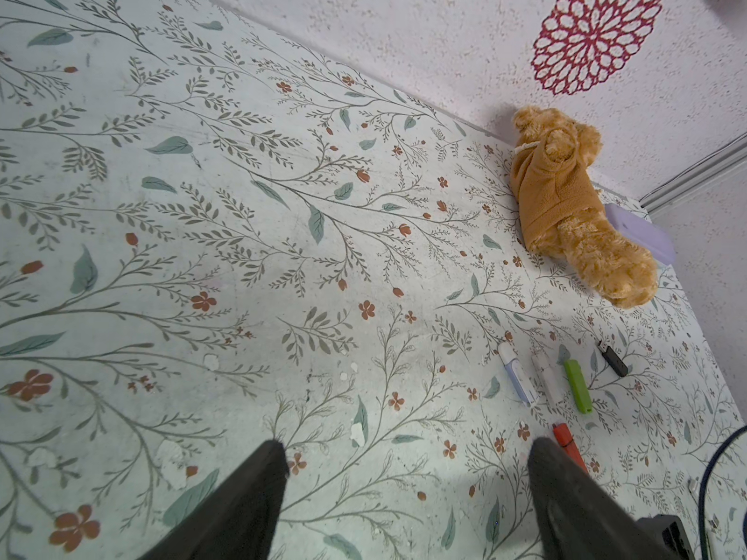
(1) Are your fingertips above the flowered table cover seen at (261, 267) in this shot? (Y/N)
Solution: N.
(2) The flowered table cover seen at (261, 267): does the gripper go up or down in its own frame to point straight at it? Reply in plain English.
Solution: In the gripper frame, the vertical direction toward the flowered table cover seen at (261, 267) is down.
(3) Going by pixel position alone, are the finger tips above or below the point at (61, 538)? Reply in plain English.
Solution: In the picture, the finger tips are above the point at (61, 538).
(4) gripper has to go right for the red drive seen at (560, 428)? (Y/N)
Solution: Y.
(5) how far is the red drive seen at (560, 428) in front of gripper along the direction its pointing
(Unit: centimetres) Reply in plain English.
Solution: The axial distance from the jaws to the red drive seen at (560, 428) is 17.9 cm.
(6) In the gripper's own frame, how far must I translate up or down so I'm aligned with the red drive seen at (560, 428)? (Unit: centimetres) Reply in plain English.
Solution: The TCP, moving up or down in the gripper's frame to center on the red drive seen at (560, 428), needs to go 21.2 cm down.
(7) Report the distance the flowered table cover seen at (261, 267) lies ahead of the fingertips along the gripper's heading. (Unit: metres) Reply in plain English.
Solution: To be level with the flowered table cover seen at (261, 267), the gripper must still advance 0.180 m.
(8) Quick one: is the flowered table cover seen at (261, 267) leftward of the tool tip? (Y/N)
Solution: Y.
